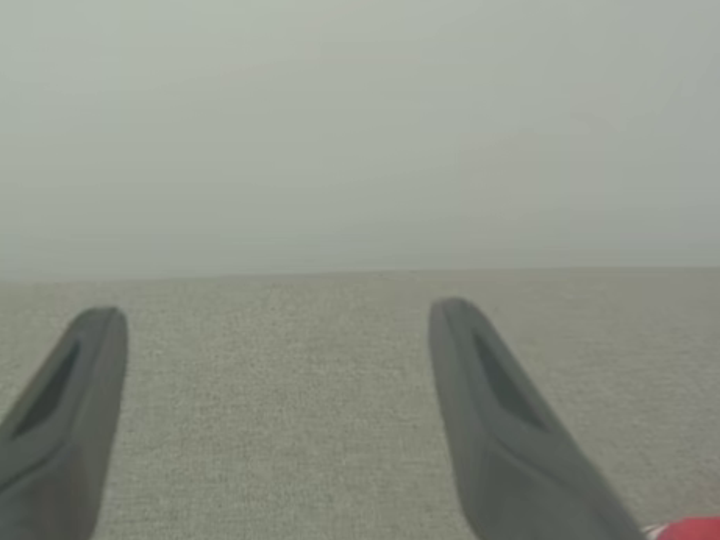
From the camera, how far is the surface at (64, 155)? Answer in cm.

Approximately 60.9 cm.

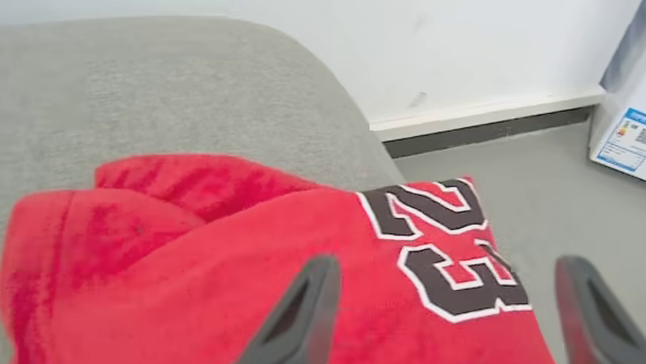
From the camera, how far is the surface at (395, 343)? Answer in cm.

Approximately 19.9 cm.

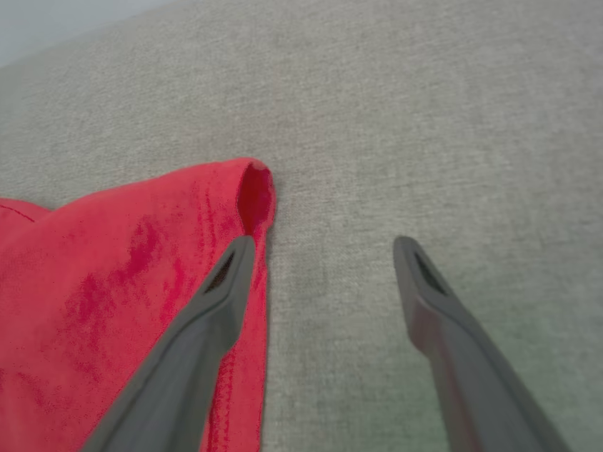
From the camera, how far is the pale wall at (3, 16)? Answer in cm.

Approximately 44.9 cm.

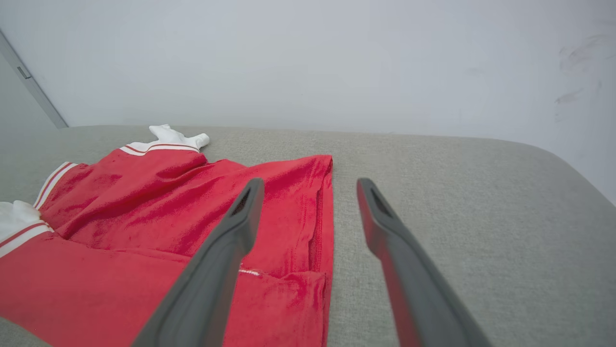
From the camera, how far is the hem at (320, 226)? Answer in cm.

Approximately 24.7 cm.

